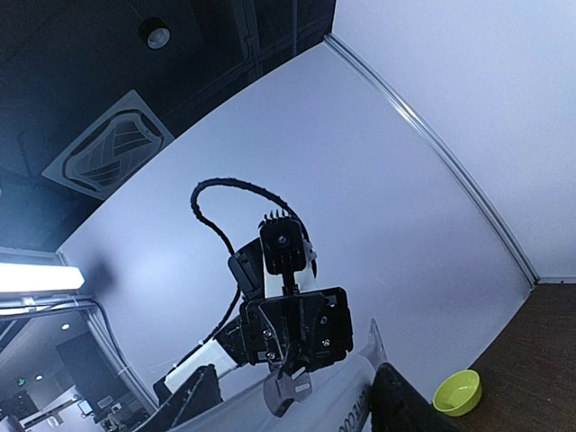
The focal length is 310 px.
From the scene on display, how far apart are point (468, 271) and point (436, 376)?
0.943 feet

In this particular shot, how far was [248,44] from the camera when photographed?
214.3 centimetres

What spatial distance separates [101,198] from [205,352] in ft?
7.846

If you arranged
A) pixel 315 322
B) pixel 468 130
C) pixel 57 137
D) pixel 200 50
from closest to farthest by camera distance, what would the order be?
pixel 315 322 → pixel 468 130 → pixel 57 137 → pixel 200 50

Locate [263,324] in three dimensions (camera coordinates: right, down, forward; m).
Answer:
(-0.026, 0.098, 0.258)

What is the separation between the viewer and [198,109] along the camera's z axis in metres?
2.345

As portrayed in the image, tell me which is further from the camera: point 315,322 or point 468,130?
point 468,130

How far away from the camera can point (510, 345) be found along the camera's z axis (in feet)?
1.768

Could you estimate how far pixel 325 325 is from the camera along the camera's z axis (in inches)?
10.15

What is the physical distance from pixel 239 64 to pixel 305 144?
187.1cm

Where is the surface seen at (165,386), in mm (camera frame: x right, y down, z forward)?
(-213, 288, 422)

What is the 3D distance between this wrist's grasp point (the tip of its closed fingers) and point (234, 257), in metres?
0.277

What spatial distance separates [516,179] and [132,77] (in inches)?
83.75

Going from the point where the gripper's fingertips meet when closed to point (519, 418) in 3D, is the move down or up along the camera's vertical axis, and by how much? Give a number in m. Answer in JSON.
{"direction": "down", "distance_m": 0.306}

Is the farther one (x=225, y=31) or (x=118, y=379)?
(x=225, y=31)

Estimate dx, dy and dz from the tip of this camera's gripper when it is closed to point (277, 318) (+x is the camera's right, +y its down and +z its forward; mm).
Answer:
(-14, 31, 149)

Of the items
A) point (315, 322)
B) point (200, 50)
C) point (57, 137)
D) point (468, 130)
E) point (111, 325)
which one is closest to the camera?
point (315, 322)

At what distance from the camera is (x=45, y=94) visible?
1.327 meters

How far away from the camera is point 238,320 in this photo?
36.2 centimetres

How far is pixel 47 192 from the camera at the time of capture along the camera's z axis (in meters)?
1.789

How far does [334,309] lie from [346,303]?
0.56 inches

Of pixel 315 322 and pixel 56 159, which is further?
pixel 56 159

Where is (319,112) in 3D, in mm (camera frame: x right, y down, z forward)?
(71, -263, 771)

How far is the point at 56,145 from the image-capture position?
1.611 m

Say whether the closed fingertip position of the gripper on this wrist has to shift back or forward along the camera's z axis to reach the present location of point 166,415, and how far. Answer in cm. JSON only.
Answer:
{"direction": "back", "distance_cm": 3.3}

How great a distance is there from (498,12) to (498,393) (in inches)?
28.03

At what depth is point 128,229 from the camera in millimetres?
720
